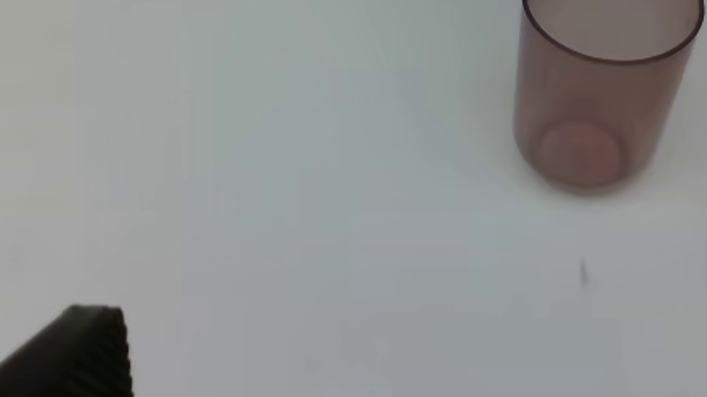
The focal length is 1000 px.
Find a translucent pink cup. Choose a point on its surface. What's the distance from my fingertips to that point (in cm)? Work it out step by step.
Where the fingertips would meet: pixel (428, 330), depth ≈ 12.4 cm
Translucent pink cup: pixel (613, 10), depth ≈ 40.7 cm
Forward = object depth − fingertip depth = 40.7 − 12.4 = 28.3 cm
Right of the fingertips ≈ 8.3 cm
Down from the fingertips ≈ -6.1 cm
Straight-line distance = √(forward² + right² + down²) = √(28.3² + 8.3² + (-6.1)²) = 30.1 cm
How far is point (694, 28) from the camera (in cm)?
36.7
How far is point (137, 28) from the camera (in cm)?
50.2
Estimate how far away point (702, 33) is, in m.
0.50
